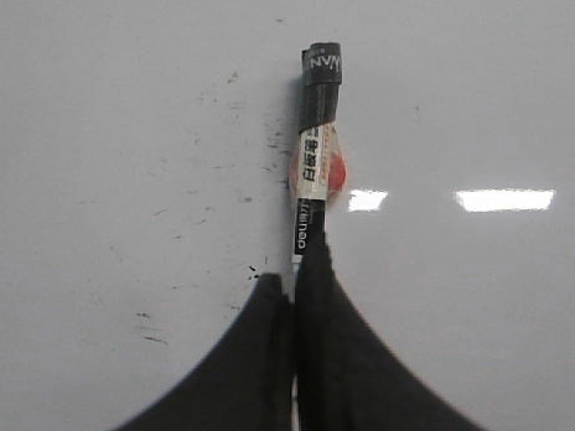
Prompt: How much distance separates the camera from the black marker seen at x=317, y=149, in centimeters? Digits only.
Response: 26.6

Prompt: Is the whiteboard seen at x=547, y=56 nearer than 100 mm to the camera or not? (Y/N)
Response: N

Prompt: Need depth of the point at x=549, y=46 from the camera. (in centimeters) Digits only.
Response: 32.5

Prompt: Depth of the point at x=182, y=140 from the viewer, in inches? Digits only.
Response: 13.0

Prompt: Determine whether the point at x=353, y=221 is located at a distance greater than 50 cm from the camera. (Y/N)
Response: N

